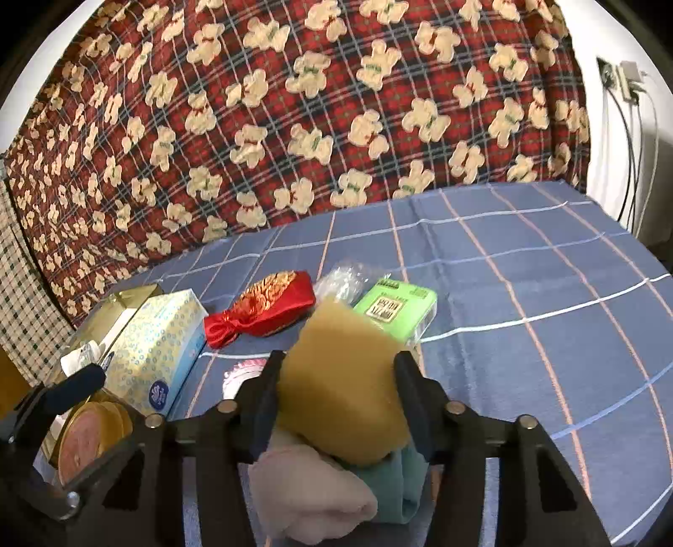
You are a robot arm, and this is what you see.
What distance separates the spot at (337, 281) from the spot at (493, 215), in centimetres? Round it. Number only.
23
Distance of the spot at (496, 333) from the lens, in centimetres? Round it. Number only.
16
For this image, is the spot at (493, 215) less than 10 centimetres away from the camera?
No.
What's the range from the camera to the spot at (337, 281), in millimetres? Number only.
222
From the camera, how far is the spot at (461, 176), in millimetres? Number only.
370
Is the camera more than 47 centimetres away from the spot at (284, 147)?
No.
